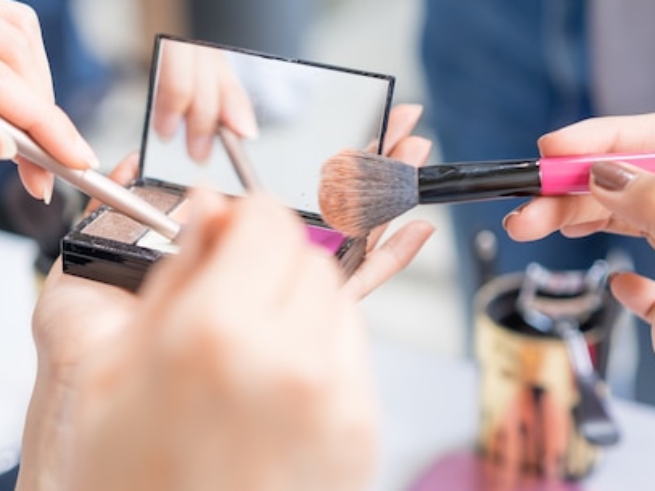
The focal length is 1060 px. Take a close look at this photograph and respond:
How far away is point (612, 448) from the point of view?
597mm

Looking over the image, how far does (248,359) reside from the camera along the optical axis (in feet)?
0.68

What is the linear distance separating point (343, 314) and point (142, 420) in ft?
0.17

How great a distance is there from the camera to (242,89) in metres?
0.44

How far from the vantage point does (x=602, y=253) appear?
32.4 inches

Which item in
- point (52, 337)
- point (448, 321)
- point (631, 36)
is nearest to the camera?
point (52, 337)

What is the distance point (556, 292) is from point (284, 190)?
217 mm

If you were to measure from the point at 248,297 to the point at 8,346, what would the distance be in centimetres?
51

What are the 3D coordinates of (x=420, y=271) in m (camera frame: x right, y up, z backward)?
(0.13, -0.04, -1.53)

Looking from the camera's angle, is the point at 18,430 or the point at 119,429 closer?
the point at 119,429

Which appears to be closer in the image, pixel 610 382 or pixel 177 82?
pixel 177 82

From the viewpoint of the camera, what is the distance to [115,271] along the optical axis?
1.34ft

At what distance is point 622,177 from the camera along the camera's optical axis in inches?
14.6

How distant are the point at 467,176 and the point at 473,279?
35 centimetres

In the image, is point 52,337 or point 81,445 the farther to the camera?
point 52,337

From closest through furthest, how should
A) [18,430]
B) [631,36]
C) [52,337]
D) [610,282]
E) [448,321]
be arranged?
[52,337]
[610,282]
[18,430]
[631,36]
[448,321]

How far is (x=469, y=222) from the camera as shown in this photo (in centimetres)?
82

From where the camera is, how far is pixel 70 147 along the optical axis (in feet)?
1.28

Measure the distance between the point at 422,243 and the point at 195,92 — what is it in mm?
112

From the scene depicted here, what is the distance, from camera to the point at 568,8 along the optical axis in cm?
78

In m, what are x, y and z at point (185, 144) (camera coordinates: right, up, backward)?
(-0.06, 0.04, -0.46)

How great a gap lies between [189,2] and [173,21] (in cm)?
39

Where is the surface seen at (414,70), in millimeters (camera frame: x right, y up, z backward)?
(81, 163, -990)
